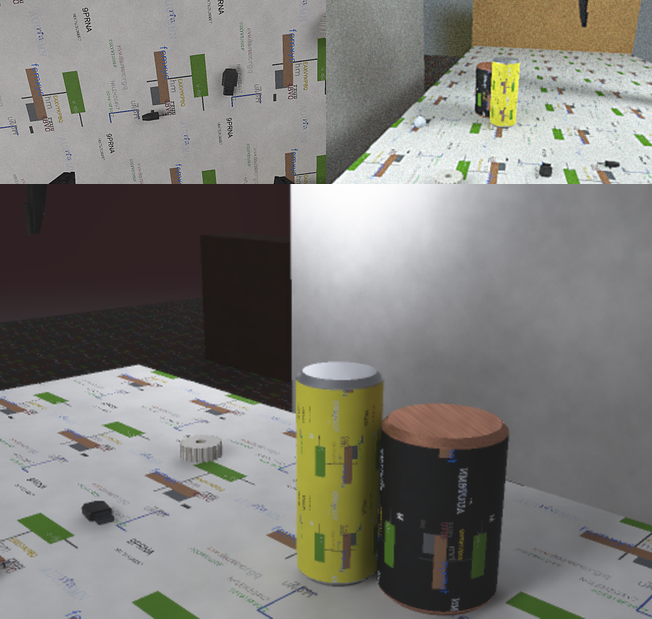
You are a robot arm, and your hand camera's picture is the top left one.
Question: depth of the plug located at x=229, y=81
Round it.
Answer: Around 0.33 metres.

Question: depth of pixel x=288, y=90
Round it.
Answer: Around 0.34 metres.

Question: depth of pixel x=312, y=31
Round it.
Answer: Around 0.33 metres.

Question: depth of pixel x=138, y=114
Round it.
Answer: Around 0.35 metres.

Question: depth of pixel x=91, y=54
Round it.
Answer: Around 0.33 metres.

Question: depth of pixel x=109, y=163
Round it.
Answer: Around 0.36 metres.

